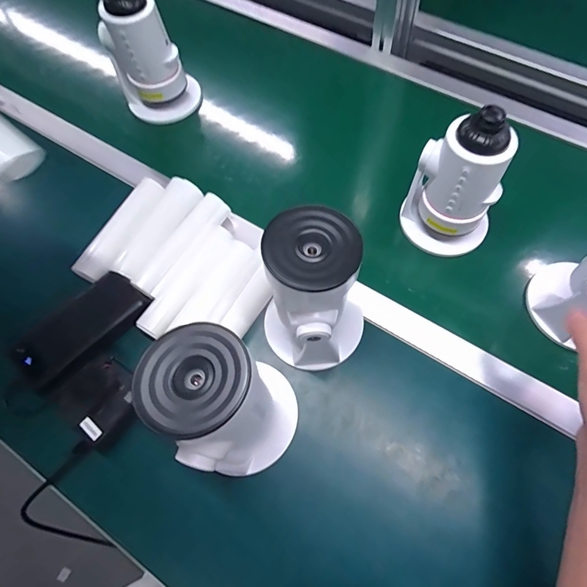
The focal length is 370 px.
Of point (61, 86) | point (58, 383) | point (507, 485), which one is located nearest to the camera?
point (507, 485)

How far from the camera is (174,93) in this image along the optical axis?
2.045 ft

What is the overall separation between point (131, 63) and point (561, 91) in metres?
0.762

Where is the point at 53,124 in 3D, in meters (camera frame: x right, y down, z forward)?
(-0.440, -0.313, 0.736)

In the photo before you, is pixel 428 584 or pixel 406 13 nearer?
pixel 428 584

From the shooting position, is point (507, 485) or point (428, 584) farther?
point (507, 485)

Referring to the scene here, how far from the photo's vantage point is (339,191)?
1.110 meters

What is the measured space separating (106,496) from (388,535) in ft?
0.958

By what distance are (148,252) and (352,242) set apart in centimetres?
30.3

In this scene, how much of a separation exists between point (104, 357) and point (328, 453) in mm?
276

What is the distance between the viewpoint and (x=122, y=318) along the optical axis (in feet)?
1.556

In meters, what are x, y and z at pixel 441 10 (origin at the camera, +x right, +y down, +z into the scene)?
(0.542, -1.024, 1.325)

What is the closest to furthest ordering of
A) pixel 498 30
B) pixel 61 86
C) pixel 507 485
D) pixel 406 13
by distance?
pixel 507 485
pixel 406 13
pixel 61 86
pixel 498 30

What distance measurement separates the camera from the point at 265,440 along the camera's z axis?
40.6 cm

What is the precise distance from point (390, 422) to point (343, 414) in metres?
0.053

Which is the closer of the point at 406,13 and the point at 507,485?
the point at 507,485

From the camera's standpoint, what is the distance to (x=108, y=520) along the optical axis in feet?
1.297

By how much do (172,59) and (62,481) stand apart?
22.80 inches

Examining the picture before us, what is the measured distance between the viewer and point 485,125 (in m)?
0.367

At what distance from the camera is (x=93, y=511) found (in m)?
0.397

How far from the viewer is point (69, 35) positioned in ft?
6.981

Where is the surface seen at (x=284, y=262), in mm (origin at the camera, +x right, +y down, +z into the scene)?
(-6, -25, 309)

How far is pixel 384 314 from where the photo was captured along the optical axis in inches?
24.90
